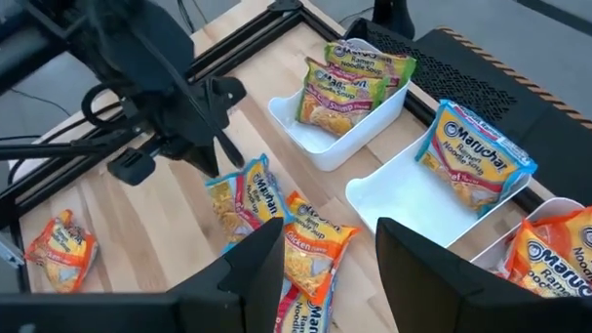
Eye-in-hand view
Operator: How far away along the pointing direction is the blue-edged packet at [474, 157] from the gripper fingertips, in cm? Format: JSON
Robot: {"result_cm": 28.4}
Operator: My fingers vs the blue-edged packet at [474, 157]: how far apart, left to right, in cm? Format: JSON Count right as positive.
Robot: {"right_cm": 20.5}
